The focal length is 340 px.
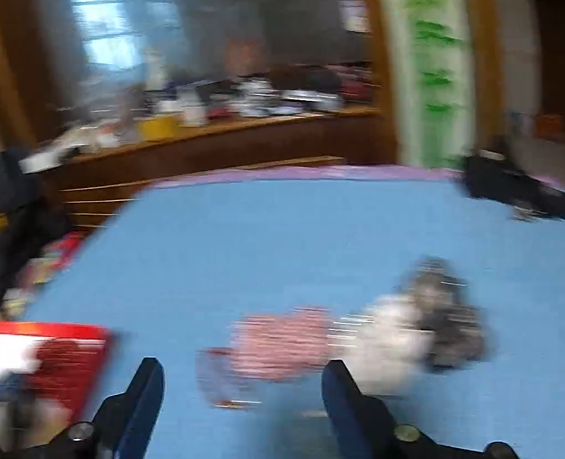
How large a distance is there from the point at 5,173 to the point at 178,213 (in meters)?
1.007

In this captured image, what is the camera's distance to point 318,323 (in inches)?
11.24

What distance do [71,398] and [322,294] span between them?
0.274 meters

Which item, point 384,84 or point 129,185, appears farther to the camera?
point 129,185

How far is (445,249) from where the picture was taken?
393mm

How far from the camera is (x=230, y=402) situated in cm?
25.2

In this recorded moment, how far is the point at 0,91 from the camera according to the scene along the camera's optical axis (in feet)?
3.290

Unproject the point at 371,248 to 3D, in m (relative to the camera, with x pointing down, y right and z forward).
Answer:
(0.022, 0.111, 0.415)

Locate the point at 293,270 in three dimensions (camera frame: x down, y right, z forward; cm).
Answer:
(4.8, 1.3, 39.7)

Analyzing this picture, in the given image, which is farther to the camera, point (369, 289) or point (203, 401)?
point (369, 289)

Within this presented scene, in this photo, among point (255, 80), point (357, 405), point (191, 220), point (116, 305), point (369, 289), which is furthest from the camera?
point (255, 80)

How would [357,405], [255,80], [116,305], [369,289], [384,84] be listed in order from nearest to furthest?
1. [357,405]
2. [369,289]
3. [116,305]
4. [384,84]
5. [255,80]

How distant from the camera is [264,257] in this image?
42.8 centimetres

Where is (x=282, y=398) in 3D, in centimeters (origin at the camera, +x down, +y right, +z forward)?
(13.5, 0.3, 25.0)

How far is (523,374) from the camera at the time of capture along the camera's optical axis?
8.76 inches

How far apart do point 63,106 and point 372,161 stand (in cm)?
118.8

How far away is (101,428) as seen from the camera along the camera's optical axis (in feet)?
0.216

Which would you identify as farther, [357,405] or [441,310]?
[441,310]

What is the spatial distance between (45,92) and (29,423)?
1.323 m

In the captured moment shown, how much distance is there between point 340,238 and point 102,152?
30.99 inches

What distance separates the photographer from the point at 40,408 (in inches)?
9.25

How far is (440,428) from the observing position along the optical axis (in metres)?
0.203

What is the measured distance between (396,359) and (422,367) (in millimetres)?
63
